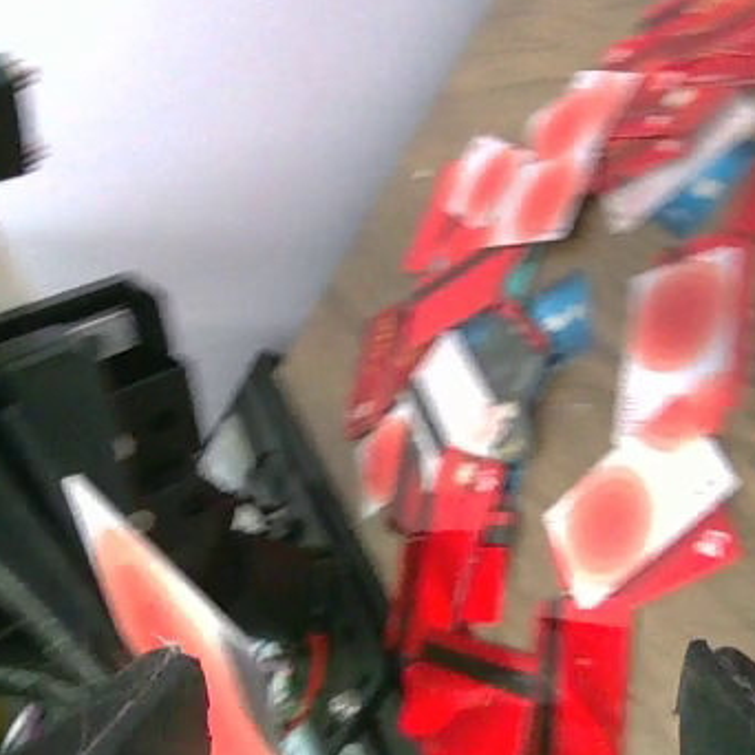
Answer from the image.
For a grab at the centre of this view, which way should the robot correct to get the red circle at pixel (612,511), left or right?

Right

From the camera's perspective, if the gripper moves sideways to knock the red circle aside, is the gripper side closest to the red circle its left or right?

Right

